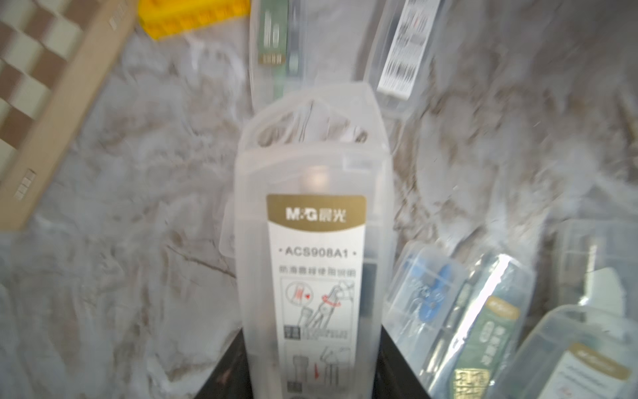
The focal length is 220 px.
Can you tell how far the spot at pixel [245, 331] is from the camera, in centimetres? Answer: Approximately 7.0 cm.
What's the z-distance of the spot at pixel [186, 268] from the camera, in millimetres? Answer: Looks like 182 mm.
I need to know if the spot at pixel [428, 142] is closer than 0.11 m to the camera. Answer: no
